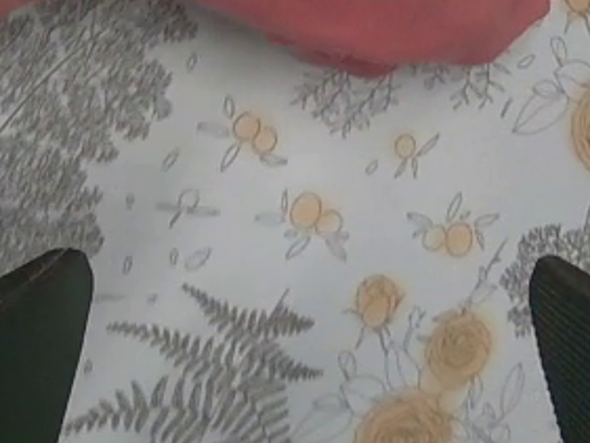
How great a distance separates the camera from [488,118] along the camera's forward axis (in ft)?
0.995

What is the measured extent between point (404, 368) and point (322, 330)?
3.7 centimetres

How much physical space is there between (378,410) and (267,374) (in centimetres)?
4.7

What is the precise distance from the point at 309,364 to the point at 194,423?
4.6cm

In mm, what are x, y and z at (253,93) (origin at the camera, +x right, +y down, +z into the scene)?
(-14, -44, 279)

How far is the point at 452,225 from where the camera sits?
30.7cm

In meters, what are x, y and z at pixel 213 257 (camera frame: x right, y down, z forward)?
(-0.028, 0.012, 0.286)

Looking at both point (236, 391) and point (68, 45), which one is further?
point (236, 391)

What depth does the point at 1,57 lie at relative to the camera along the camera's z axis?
10.08 inches

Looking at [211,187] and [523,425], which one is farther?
[523,425]

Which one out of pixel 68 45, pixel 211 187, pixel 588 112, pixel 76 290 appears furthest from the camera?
pixel 588 112

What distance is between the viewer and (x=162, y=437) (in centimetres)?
29.3

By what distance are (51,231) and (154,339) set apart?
0.166 feet

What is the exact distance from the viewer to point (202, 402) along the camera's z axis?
11.58 inches

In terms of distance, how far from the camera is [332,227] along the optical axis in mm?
295

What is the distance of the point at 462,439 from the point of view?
0.325 metres

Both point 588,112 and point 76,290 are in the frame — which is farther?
point 588,112

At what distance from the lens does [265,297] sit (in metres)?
0.293

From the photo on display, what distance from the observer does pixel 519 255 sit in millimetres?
317

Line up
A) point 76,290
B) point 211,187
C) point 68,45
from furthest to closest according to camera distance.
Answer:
point 211,187 > point 68,45 > point 76,290

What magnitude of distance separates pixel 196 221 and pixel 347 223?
5.4 cm

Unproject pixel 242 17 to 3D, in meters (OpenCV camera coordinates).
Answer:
(-0.014, -0.056, 0.223)

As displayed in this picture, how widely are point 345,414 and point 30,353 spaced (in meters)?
0.201
